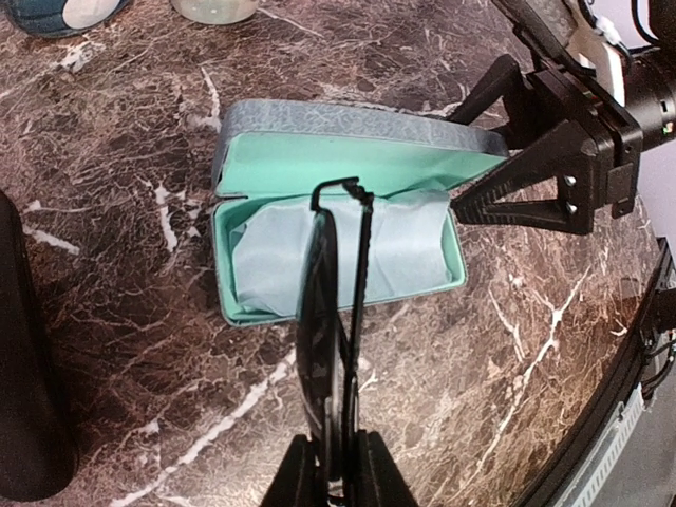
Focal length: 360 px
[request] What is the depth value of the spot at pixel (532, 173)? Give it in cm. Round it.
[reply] That's 15 centimeters.
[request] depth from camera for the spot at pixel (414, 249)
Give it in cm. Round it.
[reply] Its depth is about 23 centimeters.
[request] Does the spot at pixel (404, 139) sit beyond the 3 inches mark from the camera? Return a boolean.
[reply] True
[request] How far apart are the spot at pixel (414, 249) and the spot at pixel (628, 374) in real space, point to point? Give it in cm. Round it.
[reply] It comes to 39 centimeters.
